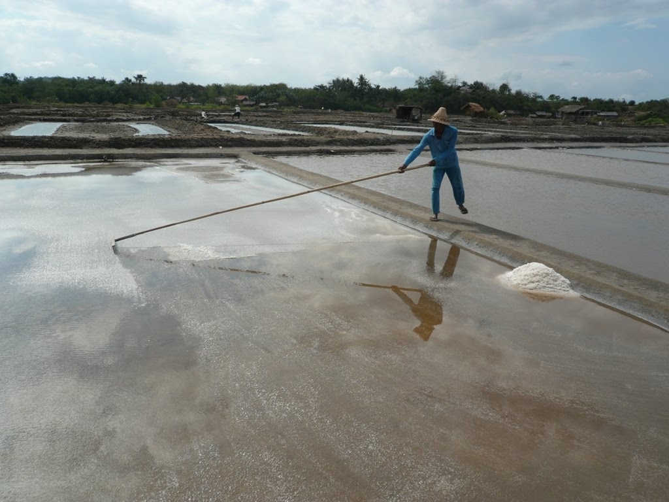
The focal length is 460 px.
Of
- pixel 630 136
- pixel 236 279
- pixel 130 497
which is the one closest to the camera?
pixel 130 497

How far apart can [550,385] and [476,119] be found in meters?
38.4

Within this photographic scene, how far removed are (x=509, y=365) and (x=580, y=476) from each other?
80 cm

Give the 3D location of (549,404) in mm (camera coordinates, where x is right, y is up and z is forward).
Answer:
(1036, -743, 2240)

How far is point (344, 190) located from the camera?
7027 millimetres

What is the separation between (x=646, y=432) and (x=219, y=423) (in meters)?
1.90

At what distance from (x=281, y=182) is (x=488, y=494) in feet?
22.4

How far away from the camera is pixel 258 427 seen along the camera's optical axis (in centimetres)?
201

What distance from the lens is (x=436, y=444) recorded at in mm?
1950

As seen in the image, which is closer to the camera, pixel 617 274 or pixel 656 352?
pixel 656 352

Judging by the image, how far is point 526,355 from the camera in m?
2.70

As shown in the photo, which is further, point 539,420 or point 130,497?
point 539,420

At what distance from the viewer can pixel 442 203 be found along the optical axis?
6.91 meters

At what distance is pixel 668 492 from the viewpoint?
1746mm

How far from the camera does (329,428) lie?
2.03 metres

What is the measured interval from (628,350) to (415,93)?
6180 cm

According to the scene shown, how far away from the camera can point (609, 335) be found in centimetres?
299

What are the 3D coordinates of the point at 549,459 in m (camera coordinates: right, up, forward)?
(0.88, -0.85, 1.89)

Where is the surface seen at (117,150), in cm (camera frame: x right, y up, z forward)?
(-502, 233, 1076)

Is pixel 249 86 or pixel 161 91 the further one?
pixel 249 86

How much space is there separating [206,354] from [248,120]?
2535 centimetres

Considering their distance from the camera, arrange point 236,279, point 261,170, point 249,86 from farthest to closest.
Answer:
1. point 249,86
2. point 261,170
3. point 236,279

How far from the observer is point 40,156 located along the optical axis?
9.38 meters
